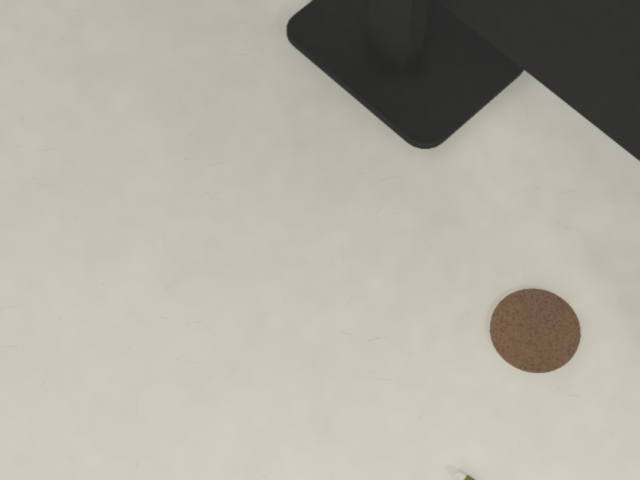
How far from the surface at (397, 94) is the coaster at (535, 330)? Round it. 1 ft
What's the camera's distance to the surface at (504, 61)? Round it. 5 ft
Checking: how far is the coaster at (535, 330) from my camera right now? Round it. 4 ft
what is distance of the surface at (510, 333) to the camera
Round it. 4 ft
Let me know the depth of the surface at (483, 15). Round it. 4 ft
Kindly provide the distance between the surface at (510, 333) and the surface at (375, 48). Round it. 1 ft
